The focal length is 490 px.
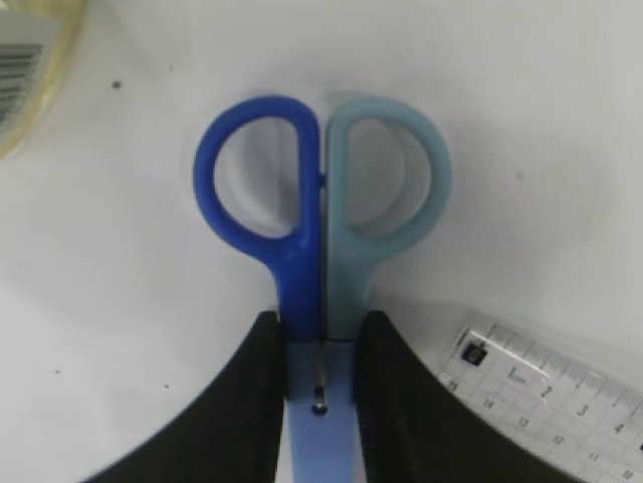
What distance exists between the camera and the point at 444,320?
123 millimetres

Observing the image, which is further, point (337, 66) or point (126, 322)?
point (126, 322)

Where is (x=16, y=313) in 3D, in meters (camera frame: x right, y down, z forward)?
(-0.080, 0.023, 0.129)

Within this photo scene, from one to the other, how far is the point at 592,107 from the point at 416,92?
0.120ft

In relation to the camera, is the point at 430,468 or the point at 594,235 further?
the point at 594,235

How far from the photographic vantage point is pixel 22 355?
13.3 cm

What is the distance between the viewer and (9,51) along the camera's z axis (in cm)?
7.9

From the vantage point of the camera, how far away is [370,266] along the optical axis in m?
0.105

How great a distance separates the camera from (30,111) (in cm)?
9.9

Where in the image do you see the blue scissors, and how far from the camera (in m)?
[300, 272], 0.102 m

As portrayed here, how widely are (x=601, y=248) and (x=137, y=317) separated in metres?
0.114

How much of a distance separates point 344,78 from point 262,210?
1.37 inches

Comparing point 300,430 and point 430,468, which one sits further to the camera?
point 300,430

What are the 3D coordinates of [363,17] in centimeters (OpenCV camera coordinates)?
(0.8, -4.2, 10.0)

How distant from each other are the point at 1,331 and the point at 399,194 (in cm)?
11.0

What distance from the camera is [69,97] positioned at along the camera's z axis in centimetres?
10.8

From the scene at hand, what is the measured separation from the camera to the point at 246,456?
0.064 meters

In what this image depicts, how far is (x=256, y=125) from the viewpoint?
0.346ft
